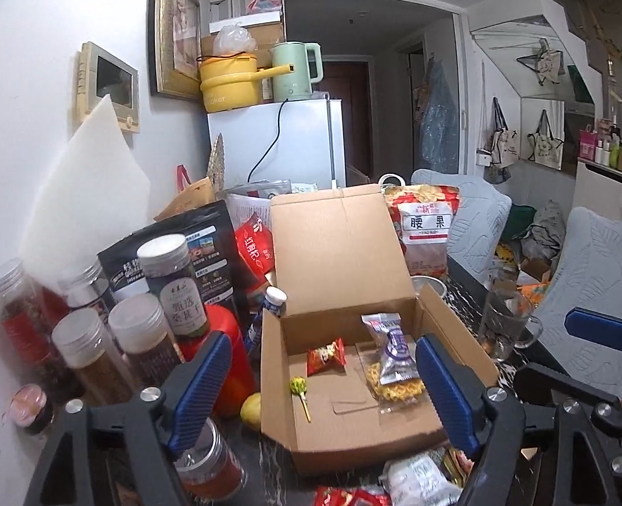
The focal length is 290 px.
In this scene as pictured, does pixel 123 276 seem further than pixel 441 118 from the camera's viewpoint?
No

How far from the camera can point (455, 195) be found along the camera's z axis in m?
0.578

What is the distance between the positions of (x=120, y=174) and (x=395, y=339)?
1.819 ft

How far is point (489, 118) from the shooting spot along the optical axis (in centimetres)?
168.5

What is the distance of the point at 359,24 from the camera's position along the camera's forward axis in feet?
6.467

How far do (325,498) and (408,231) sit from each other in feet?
1.663

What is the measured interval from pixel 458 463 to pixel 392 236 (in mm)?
399

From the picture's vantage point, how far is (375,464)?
28.6 cm

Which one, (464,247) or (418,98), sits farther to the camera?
(418,98)

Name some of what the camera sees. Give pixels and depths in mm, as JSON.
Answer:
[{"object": "open cardboard box", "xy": [346, 429], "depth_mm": 347}, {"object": "black pouch", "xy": [209, 249], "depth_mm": 417}, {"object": "red canister", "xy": [239, 378], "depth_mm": 363}, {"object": "cashew bag", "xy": [426, 230], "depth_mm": 577}, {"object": "small red packet", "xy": [325, 354], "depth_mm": 442}, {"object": "green lollipop", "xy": [298, 386], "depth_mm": 403}]

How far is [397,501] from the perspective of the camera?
20.5 centimetres

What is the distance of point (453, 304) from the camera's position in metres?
0.575

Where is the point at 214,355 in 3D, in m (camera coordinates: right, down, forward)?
(-0.036, 0.038, 0.098)

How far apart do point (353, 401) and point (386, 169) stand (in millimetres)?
3651

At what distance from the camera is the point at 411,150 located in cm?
299.1

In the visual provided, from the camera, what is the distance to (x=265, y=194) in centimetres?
66.5

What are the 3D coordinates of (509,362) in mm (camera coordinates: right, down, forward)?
(349, 193, 398)

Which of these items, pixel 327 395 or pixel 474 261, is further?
pixel 474 261
